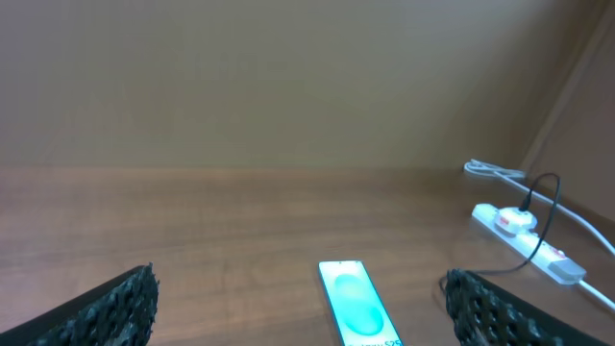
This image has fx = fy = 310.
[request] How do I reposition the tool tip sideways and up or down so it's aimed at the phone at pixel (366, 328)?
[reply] right by 6.8 centimetres, down by 24.6 centimetres
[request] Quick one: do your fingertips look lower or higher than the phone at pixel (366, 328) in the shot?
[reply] higher
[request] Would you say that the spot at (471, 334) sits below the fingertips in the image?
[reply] yes
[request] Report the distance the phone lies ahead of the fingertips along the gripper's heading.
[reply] approx. 17.3 centimetres
